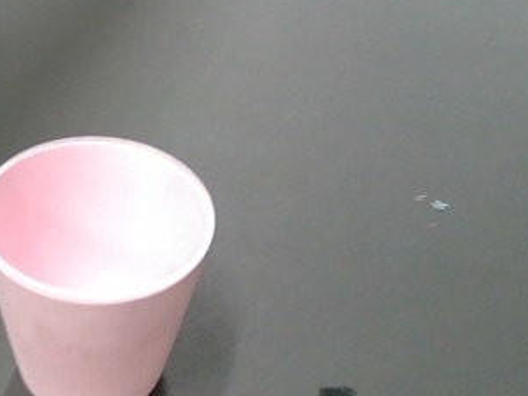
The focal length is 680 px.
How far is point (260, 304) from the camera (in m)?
0.297
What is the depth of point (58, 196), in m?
0.244
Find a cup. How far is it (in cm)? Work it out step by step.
Location: (94, 225)
Opposite edges: (70, 138), (147, 395)
Apparent span = √((147 - 70)² + (395 - 138)²) = 268 px
Real span ≈ 9.7 cm
Distance from the camera = focal length · real span / apparent span = 680 · 9.7 / 268 = 24.6 cm
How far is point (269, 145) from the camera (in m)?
0.391
